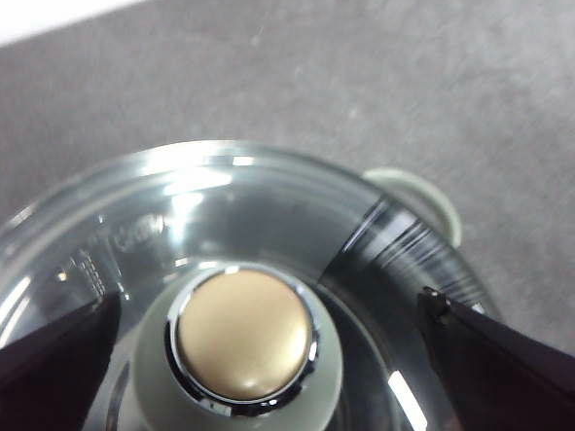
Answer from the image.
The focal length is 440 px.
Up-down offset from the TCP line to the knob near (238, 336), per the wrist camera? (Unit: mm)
5 mm down
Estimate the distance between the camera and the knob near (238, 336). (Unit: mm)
126 mm
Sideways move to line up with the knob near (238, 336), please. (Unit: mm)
9 mm left
